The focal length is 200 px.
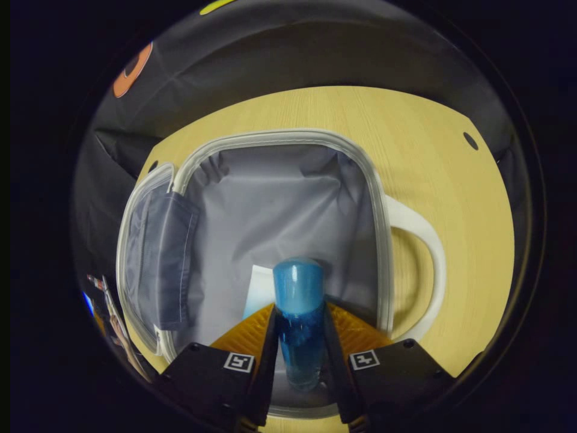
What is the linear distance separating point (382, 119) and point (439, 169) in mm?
120

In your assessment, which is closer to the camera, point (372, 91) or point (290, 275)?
point (290, 275)

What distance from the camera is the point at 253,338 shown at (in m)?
0.084

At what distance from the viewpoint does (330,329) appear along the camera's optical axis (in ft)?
0.294

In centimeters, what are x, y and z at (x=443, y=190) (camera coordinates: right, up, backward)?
(18.4, 4.1, -18.1)

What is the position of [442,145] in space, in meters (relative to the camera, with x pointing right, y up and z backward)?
(0.220, 0.126, -0.205)

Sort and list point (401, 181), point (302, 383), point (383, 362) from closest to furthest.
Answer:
point (383, 362), point (302, 383), point (401, 181)

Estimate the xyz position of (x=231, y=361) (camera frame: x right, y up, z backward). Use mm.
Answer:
(-25, -67, -58)

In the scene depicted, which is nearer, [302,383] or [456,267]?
[302,383]

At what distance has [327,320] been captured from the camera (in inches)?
3.99

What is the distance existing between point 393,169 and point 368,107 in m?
0.147

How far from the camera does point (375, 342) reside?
0.071 meters

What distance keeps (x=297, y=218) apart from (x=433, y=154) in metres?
0.210

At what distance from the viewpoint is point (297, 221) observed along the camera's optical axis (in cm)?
20.4

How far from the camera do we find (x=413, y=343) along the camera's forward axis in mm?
58

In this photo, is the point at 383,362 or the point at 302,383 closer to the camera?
the point at 383,362

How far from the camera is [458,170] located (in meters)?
0.185

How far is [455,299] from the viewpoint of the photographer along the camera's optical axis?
0.438 ft

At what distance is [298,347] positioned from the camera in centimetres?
10.5

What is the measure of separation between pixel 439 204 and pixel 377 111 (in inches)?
7.55

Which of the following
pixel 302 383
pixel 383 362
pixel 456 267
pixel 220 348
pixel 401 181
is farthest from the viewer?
pixel 401 181

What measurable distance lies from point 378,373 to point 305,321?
0.070 m

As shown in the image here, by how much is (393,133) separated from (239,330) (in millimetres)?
304
